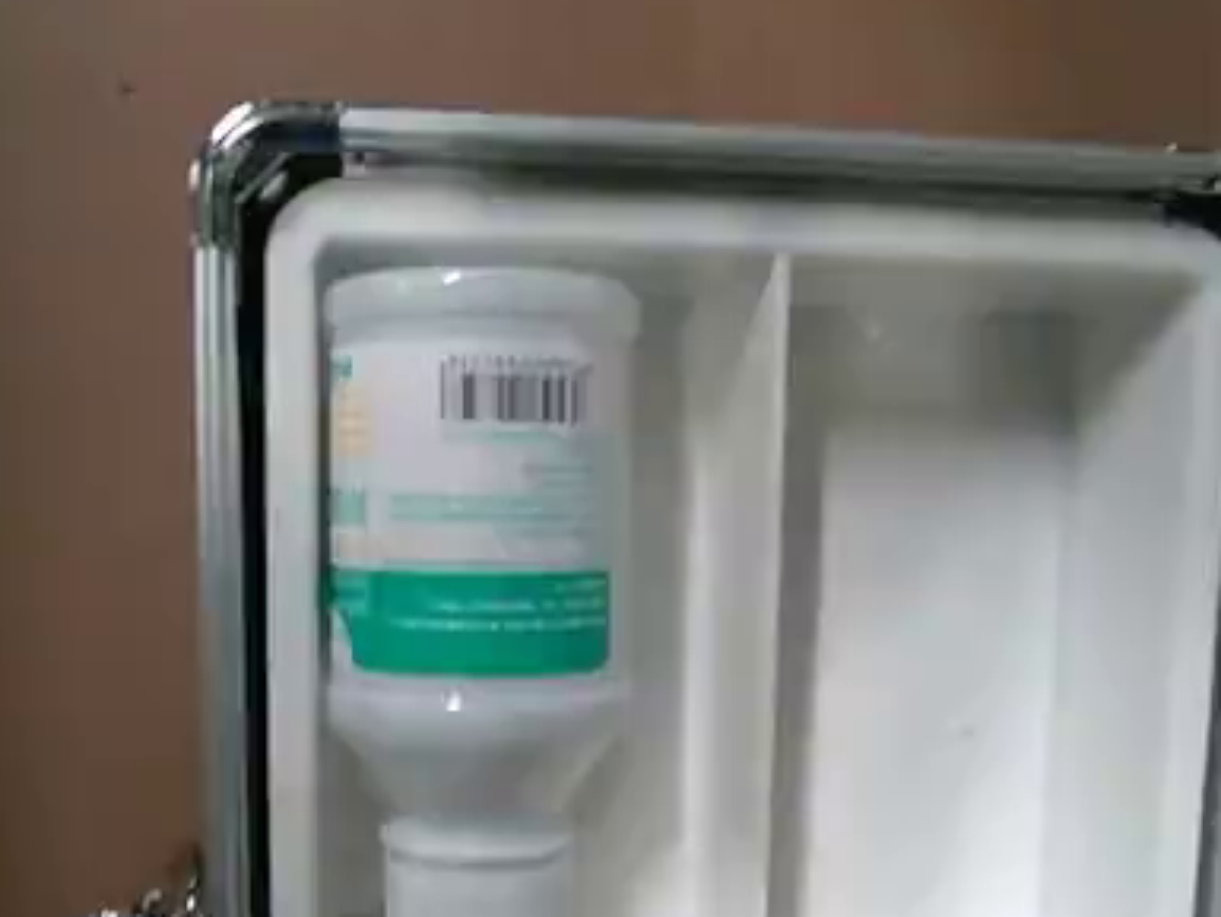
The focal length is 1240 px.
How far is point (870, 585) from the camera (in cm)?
21.3
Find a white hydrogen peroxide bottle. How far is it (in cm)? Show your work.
Position in the image: (474, 690)
Endpoints: (331, 675), (623, 675)
Size in the image = 623 − 331 = 292 px
Actual size ≈ 4.1 cm
Depth = focal length × actual size / size in the image = 1240 × 4.1 / 292 = 17.4 cm
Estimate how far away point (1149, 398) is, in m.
0.194
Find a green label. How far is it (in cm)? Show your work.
Position in the image: (410, 623)
Endpoints: (343, 622), (606, 625)
Size in the image = √((606 − 343)² + (625 − 622)²) = 263 px
Actual size ≈ 3.6 cm
Depth = focal length × actual size / size in the image = 1240 × 3.6 / 263 = 17.0 cm
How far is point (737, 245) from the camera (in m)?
0.173
